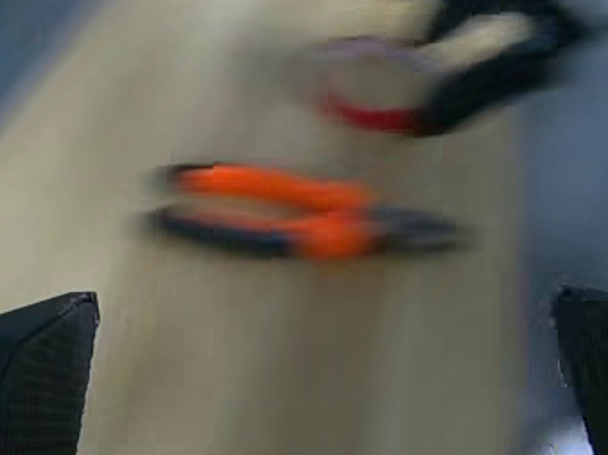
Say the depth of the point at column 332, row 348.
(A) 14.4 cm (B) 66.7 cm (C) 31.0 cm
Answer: C
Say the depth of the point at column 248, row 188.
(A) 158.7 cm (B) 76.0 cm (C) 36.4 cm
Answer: C
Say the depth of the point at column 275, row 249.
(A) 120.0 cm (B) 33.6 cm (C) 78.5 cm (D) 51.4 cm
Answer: B
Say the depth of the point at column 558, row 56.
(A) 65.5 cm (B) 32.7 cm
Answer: B
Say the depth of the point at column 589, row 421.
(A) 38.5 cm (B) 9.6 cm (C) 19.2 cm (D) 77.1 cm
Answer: B
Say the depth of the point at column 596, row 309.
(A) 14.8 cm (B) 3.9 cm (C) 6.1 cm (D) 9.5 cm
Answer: D
